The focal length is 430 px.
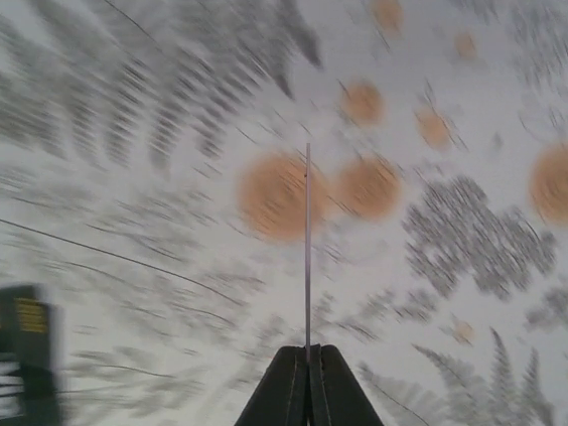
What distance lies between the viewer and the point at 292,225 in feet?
0.660

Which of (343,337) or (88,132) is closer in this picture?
(88,132)

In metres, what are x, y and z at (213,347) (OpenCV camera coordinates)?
(-0.033, 0.063, 0.203)

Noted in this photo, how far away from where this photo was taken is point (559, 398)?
22.7 cm

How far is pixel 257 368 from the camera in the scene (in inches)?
8.15

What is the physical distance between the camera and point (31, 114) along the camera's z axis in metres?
0.184

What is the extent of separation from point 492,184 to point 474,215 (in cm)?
1.8

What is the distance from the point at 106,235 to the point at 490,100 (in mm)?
190

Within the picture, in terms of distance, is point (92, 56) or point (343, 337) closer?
point (92, 56)

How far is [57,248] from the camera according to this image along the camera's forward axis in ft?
0.627

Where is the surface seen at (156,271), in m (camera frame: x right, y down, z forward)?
(-0.057, 0.026, 0.197)

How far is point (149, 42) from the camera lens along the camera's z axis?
0.186 metres

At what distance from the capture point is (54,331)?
19.5 centimetres

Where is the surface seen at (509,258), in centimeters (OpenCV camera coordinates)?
(11.5, 2.3, 21.4)

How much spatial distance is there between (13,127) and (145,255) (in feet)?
0.247

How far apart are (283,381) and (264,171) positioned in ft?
0.432

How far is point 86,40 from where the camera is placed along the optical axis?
0.184 metres

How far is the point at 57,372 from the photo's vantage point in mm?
197

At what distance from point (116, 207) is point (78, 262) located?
0.029 meters

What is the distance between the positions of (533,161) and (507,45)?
0.058m
